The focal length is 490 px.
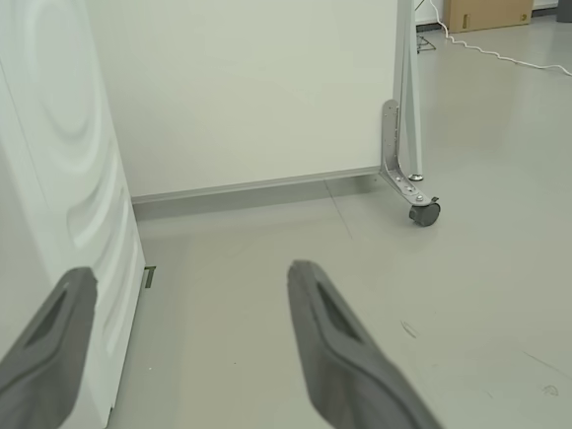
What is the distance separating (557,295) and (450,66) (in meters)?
1.660

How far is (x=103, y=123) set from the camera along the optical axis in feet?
2.467

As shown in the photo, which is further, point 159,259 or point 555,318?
point 159,259

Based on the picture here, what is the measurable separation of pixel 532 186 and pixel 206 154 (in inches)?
30.00

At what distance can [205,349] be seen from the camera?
0.799 m

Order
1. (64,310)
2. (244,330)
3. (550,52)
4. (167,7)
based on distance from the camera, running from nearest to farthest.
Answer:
(64,310) → (244,330) → (167,7) → (550,52)

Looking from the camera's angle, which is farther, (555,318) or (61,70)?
(555,318)

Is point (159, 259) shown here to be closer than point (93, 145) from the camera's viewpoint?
No

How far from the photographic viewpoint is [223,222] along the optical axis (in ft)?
3.882

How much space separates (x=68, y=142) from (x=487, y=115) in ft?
4.777

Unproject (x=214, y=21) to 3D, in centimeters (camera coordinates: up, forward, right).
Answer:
(40.7, 101.3, -14.9)

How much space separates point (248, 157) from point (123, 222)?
41.5 cm

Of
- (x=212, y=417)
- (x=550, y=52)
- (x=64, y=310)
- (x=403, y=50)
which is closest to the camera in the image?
(x=64, y=310)

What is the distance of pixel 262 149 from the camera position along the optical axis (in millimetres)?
1164

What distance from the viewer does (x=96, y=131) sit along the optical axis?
2.342ft

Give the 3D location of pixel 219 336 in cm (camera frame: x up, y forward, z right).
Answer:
(-20.9, 82.5, -11.3)

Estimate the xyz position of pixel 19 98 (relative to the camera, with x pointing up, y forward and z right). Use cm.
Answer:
(12.1, 46.1, -27.2)

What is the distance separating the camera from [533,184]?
1.257 m

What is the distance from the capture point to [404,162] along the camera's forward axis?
1243 mm

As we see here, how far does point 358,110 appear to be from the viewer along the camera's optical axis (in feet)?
3.831

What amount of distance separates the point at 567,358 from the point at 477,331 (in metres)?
0.118

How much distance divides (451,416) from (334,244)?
0.455 meters

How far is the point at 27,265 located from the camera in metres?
0.486
